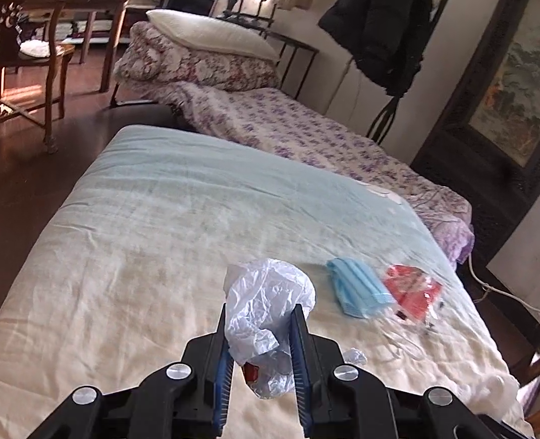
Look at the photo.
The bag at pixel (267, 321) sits 9.2 centimeters from the camera.
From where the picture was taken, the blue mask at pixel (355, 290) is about 25.0 centimeters away.
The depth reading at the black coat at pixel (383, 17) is 91.8 centimeters.
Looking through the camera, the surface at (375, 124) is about 140.0 centimeters away.
